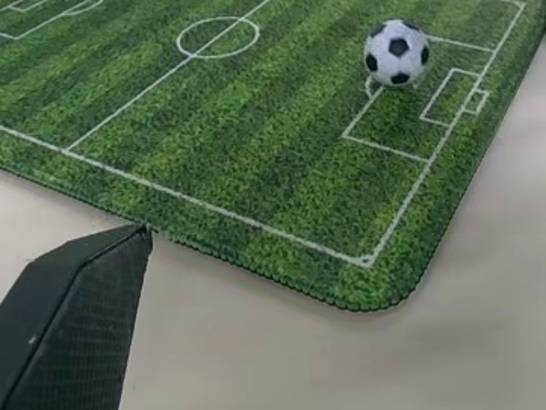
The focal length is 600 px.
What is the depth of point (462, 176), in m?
0.17
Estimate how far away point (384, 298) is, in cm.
13.9
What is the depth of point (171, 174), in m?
0.17
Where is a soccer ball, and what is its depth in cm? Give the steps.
Location: (395, 50)
Edges: (397, 20), (397, 85)
Apparent size = 85 - 20 = 65 px
Physical size: about 2.2 cm
Distance = focal length * physical size / apparent size = 600 * 2.2 / 65 = 20.3 cm
